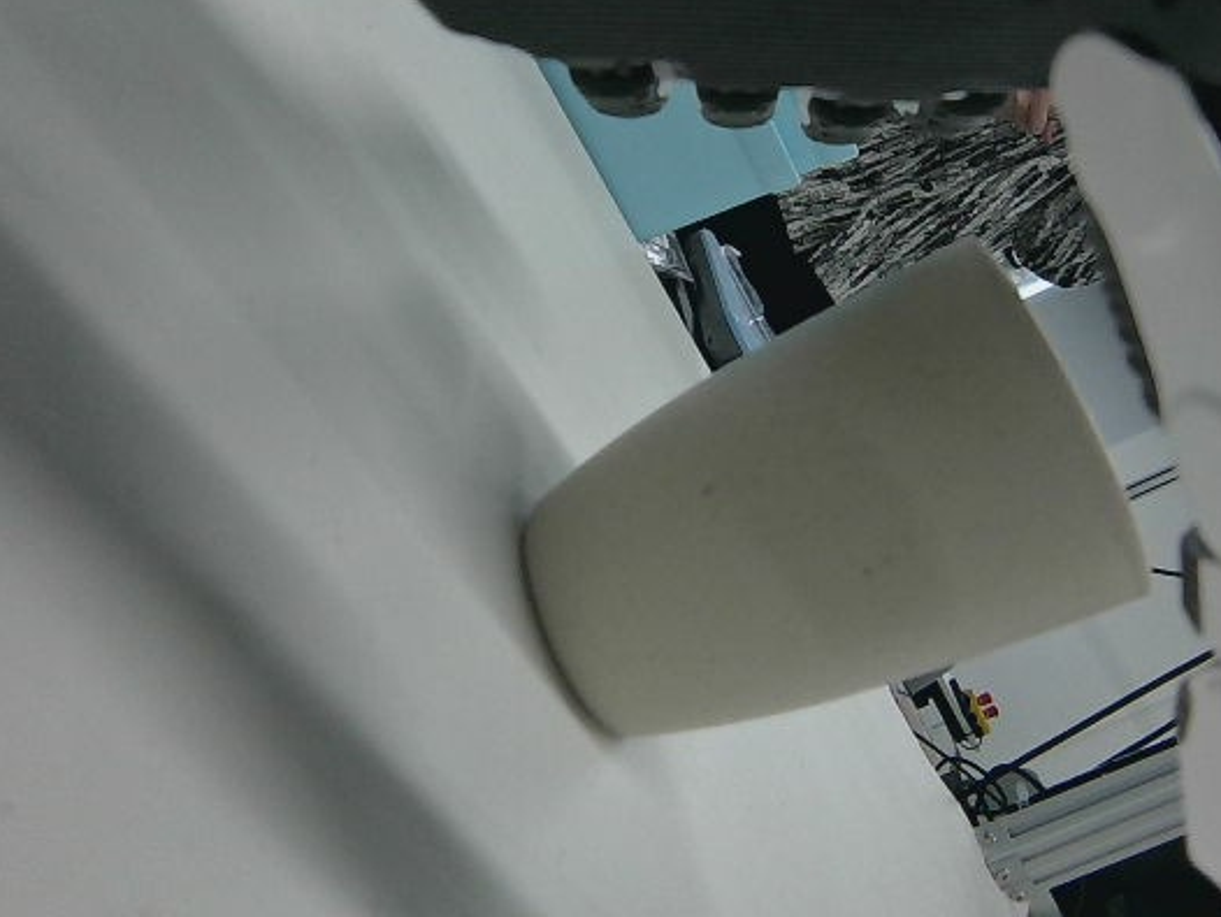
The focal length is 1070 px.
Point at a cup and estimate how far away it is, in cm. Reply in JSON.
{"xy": [850, 525], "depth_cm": 18.1}
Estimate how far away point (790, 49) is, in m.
0.089
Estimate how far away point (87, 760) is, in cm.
9.5
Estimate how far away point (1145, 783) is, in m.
0.784
